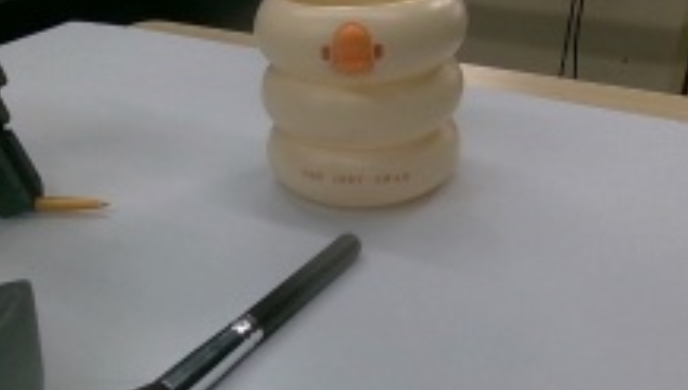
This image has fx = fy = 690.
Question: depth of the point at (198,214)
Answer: About 35.6 centimetres.

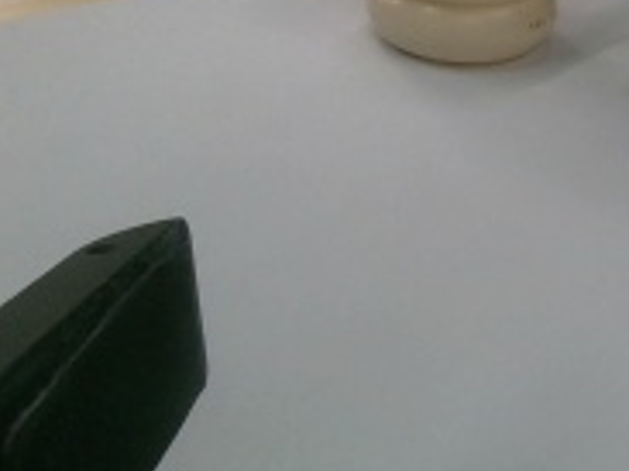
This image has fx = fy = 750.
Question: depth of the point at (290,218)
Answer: About 28.3 centimetres.

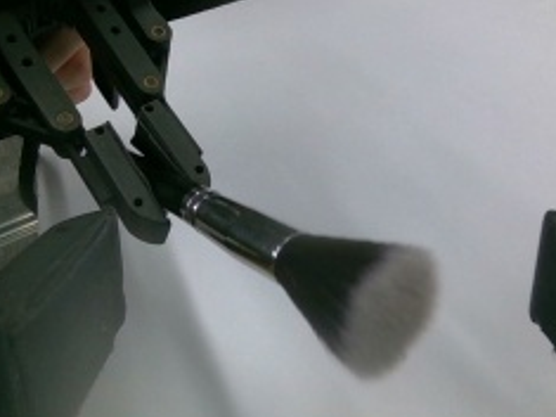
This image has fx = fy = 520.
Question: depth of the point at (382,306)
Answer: About 9.3 centimetres.

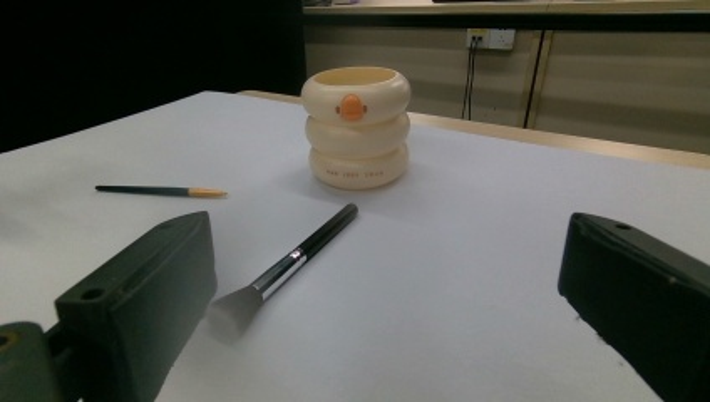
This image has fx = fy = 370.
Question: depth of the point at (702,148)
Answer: About 121.0 centimetres.

